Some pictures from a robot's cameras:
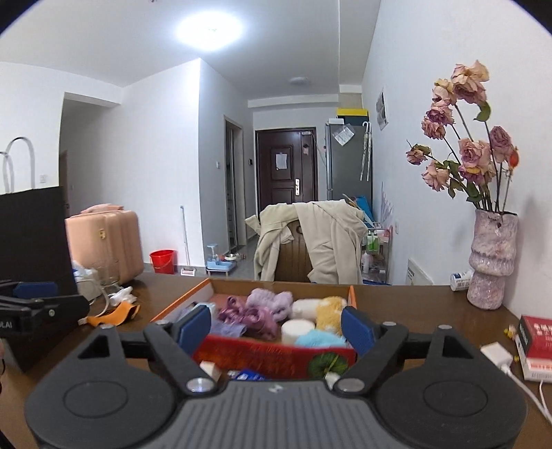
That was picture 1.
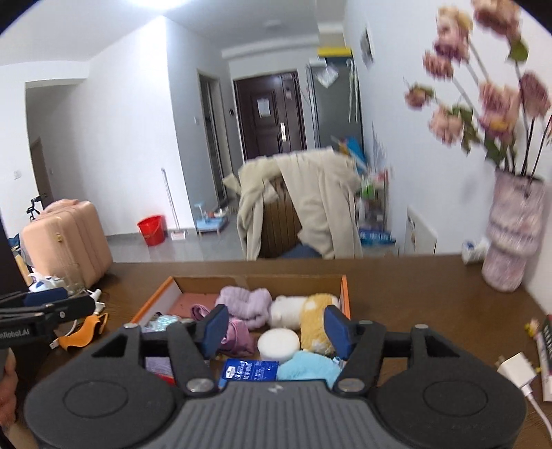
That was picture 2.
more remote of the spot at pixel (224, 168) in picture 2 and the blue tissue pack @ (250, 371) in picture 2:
spot at pixel (224, 168) in picture 2
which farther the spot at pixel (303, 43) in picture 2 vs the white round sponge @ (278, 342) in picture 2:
spot at pixel (303, 43) in picture 2
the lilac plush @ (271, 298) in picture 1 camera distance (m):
0.527
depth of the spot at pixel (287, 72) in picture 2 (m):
3.758
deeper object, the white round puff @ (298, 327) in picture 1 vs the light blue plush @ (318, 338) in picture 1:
white round puff
